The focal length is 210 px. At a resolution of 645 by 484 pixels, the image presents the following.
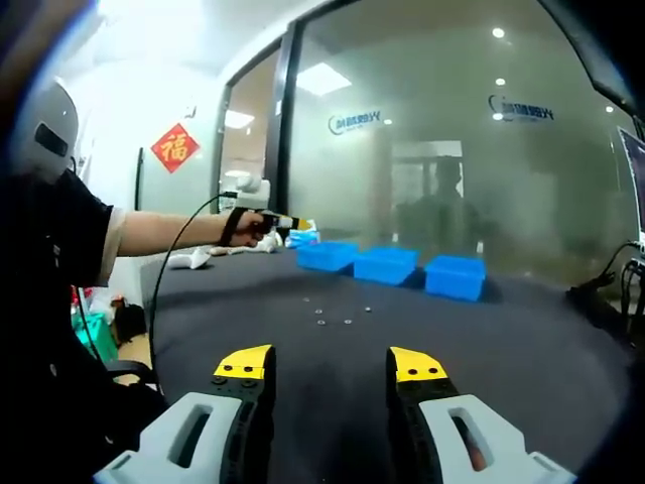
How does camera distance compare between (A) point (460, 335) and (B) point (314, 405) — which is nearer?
(B) point (314, 405)

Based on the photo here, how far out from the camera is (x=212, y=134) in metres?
1.456

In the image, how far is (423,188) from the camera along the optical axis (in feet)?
2.042

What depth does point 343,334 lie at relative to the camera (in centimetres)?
24.6

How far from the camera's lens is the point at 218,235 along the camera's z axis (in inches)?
14.31

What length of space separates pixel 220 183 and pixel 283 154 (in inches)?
38.14

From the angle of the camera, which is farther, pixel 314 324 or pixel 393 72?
pixel 393 72

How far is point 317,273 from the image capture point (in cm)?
51.2

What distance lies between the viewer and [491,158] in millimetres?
464

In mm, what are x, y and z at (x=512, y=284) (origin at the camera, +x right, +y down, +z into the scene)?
(444, 90, 382)

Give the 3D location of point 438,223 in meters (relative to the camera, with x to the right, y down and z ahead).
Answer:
(0.334, -0.079, 0.609)

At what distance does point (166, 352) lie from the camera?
163mm

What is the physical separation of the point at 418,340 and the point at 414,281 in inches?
9.53

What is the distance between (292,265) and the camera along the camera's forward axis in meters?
0.587

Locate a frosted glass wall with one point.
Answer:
[454, 140]

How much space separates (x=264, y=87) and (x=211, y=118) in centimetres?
64.3

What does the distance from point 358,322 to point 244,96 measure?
1.874 meters

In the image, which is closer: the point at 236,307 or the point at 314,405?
the point at 314,405

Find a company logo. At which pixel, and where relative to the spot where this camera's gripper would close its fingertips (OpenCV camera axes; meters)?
(355, 122), offset (0.079, -0.555, 0.610)
